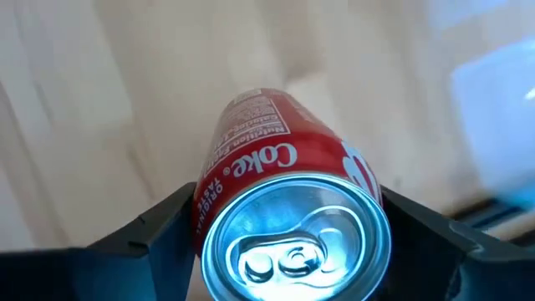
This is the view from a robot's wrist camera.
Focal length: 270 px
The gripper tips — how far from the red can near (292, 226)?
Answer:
Around 3.2 centimeters.
